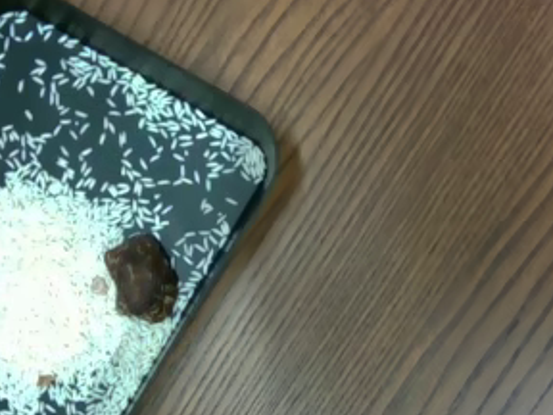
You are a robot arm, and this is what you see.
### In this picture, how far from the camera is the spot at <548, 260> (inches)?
About 11.9 inches

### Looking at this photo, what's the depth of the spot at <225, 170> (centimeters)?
About 31.1 centimeters

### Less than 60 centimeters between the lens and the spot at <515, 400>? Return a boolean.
True

